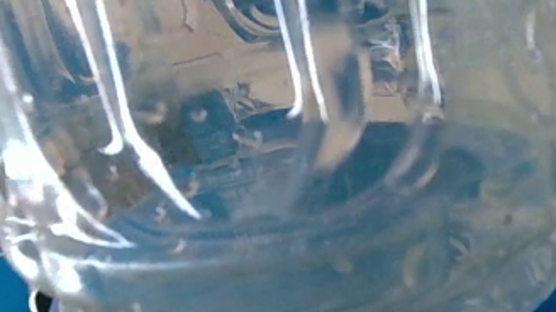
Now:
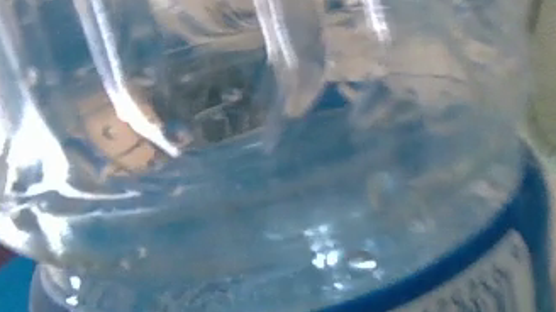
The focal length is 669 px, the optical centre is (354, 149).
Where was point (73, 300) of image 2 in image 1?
out of view
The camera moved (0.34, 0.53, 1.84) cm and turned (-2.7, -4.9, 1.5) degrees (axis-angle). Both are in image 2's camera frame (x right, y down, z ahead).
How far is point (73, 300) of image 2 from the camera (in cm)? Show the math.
In image 1: out of view, so can't triangulate
Estimated depth: about 7.2 cm
